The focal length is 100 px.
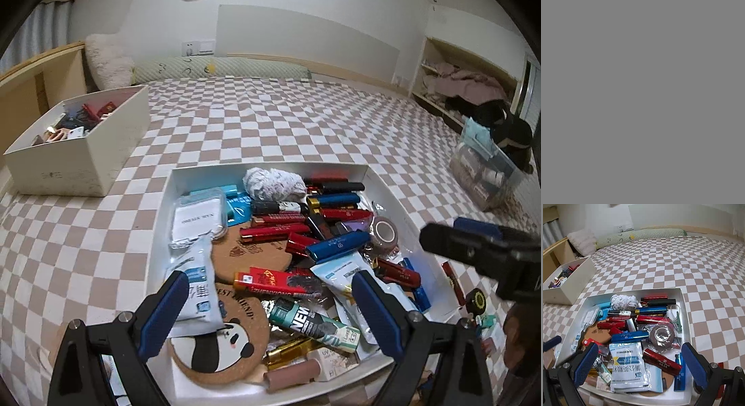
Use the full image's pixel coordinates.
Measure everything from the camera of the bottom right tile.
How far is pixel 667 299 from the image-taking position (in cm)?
28.3

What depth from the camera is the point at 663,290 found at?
284mm

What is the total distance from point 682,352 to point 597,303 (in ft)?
1.050

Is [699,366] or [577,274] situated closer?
[699,366]

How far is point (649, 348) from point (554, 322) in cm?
43.2

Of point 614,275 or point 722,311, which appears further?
point 614,275

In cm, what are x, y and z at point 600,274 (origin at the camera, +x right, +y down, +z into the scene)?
(-24.1, -17.4, 52.8)

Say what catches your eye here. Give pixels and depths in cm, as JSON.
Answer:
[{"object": "checkered bed", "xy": [715, 279], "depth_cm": 34.0}]

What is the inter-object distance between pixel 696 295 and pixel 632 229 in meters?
1.000

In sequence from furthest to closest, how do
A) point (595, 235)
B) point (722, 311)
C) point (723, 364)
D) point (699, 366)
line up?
1. point (595, 235)
2. point (722, 311)
3. point (723, 364)
4. point (699, 366)

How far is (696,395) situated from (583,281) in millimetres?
608

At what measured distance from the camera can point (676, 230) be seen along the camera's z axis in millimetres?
776

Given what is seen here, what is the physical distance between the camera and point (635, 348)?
19.3 centimetres

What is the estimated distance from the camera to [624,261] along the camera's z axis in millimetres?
555

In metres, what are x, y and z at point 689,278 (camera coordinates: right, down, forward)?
(0.171, -0.102, 0.363)

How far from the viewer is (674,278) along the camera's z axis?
1.233 feet

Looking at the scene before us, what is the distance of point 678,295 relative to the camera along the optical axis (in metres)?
0.281

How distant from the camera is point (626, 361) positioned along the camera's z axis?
173mm
